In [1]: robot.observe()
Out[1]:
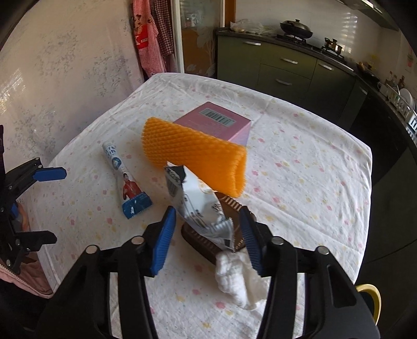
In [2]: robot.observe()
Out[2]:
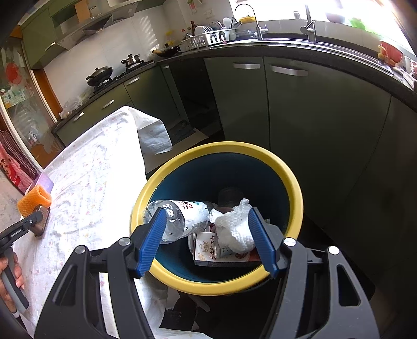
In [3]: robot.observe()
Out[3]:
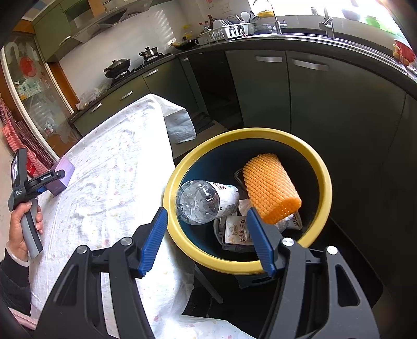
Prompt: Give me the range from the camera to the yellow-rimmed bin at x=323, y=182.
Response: Approximately 16.3 cm.

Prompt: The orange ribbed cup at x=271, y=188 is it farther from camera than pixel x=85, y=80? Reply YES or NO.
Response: NO

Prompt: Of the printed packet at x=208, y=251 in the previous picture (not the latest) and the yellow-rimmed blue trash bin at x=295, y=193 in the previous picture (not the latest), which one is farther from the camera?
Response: The printed packet lies farther out.

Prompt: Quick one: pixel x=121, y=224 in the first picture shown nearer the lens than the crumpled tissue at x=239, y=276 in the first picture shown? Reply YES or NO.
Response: NO

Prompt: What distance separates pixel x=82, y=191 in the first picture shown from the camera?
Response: That's 20.1 cm.

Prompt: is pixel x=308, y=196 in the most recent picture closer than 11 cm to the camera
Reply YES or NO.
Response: NO

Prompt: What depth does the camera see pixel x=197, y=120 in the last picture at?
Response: The depth is 166.9 cm.

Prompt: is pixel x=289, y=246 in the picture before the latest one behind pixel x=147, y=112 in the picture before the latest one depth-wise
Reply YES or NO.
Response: NO

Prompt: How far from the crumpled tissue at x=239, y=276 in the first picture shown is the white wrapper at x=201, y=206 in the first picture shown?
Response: It comes to 6.9 cm.

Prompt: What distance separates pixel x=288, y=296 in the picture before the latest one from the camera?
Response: Somewhere near 4.1 cm.

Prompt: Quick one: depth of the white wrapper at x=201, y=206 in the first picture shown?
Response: 11.8 cm.

